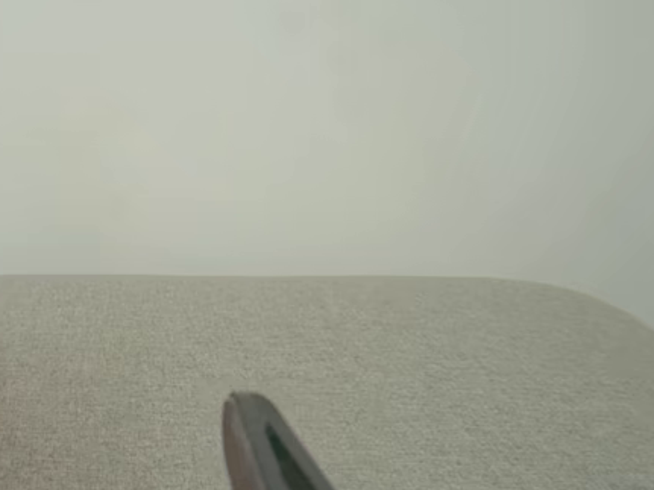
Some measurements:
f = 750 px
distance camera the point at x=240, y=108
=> ~0.632 meters.
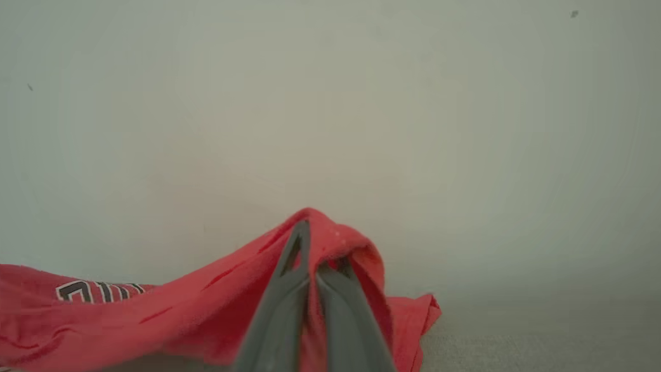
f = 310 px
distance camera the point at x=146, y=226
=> ~0.411 meters.
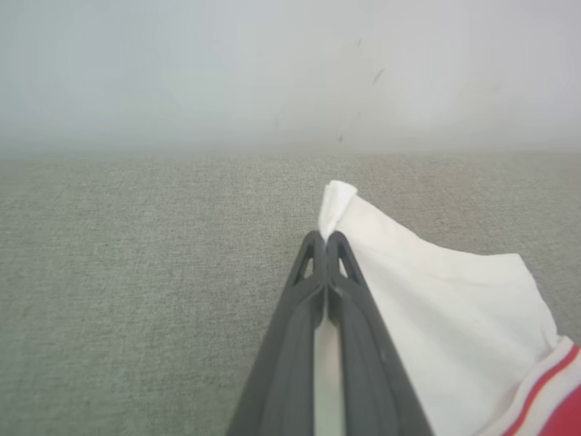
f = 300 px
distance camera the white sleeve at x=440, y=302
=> ~0.137 meters.
